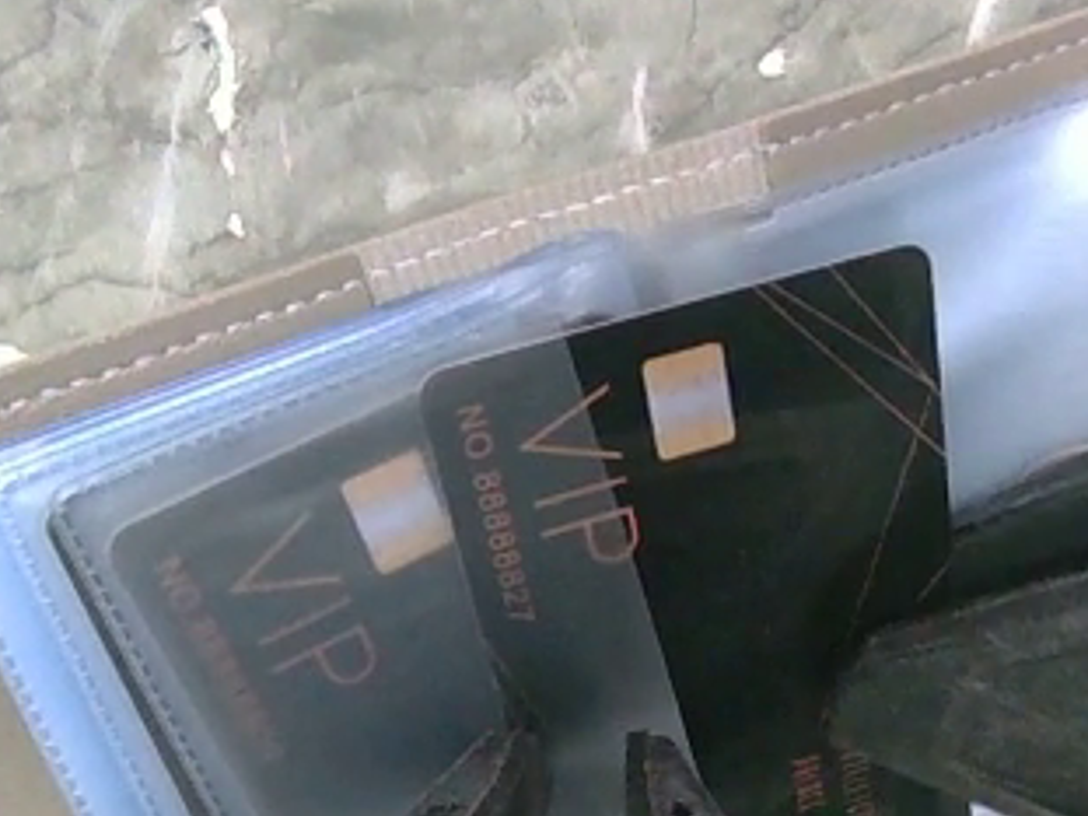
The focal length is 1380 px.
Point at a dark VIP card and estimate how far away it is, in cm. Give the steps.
Position in the image: (722, 460)
Edges: (509, 673), (943, 564)
Size in the image = √((943 − 509)² + (673 − 564)²) = 447 px
True size ≈ 5.1 cm
Depth = focal length × true size / size in the image = 1380 × 5.1 / 447 = 15.7 cm
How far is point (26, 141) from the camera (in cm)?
12.3
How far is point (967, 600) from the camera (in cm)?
15.8
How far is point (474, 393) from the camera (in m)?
0.134
